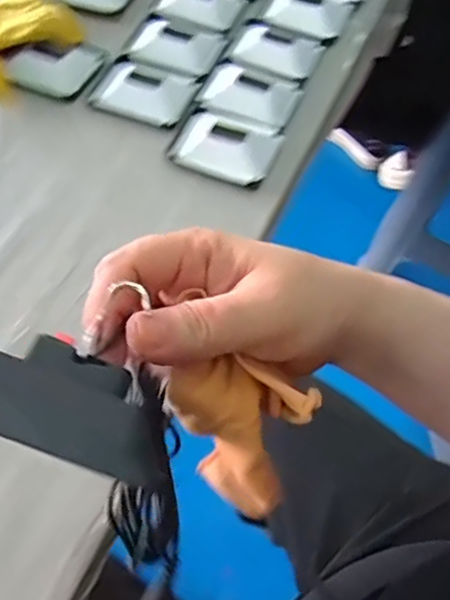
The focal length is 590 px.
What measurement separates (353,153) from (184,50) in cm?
113.6

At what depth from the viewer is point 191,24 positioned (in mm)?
563

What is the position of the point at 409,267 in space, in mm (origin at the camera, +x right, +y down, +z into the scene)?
(418, -74, 1319)

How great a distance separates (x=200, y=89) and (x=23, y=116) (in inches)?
5.88

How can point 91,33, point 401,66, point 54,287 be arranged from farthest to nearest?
point 401,66 → point 91,33 → point 54,287

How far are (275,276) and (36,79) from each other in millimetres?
363

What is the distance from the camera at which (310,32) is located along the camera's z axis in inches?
22.51

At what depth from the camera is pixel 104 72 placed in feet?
1.718

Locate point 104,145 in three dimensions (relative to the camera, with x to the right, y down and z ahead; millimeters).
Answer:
(-94, -121, 472)

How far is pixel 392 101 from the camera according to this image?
99.8cm

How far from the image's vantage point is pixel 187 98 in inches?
19.99

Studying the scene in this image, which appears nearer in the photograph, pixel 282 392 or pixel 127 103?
pixel 282 392

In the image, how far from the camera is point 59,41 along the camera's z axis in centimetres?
51.8

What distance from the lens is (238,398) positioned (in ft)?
0.742

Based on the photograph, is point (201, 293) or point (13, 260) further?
point (13, 260)

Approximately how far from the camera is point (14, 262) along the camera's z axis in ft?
1.337

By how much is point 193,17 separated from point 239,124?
5.97 inches

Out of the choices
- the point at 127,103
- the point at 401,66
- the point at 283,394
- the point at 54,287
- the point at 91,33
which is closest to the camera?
the point at 283,394

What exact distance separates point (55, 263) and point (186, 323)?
23.1cm

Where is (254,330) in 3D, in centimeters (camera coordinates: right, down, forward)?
(1.1, 1.1, 21.2)

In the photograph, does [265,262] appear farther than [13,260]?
No

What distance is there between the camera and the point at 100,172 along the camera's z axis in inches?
17.83

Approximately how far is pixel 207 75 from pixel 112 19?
115 mm
